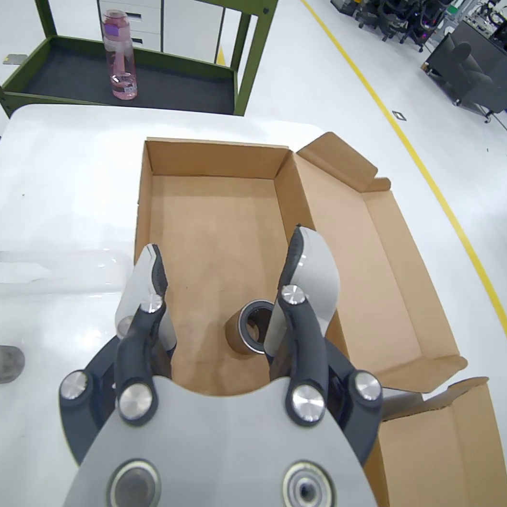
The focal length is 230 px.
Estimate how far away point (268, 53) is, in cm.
195.4
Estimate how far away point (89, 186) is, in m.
0.342
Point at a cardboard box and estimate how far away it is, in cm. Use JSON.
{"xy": [222, 210], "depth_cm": 35.5}
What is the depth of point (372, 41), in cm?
274.0
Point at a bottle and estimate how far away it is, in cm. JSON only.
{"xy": [117, 34], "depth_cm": 55.7}
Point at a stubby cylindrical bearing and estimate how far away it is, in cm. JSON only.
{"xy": [241, 337], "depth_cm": 21.8}
